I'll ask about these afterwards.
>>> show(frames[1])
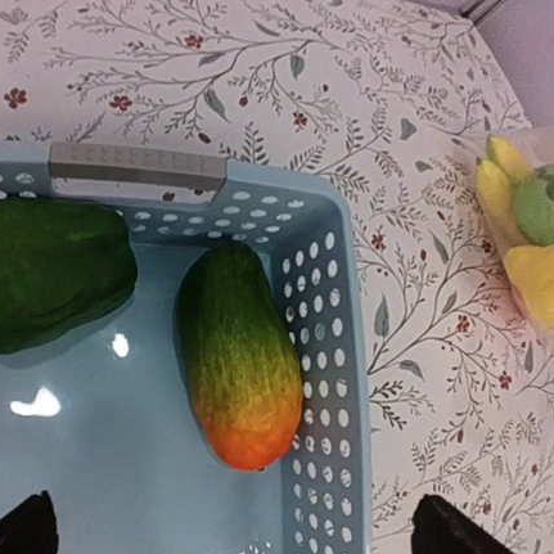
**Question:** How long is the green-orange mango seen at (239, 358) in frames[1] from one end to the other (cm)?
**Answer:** Around 11.6 cm.

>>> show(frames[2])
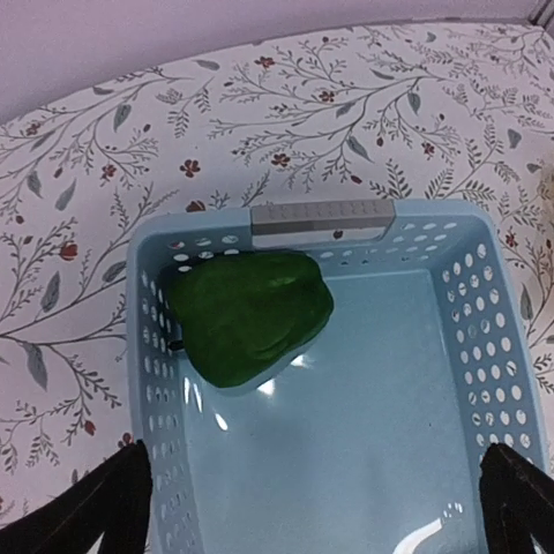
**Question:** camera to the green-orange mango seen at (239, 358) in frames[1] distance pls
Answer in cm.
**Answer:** Around 20.8 cm.

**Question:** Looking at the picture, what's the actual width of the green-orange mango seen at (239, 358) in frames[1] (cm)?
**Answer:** Around 5.7 cm.

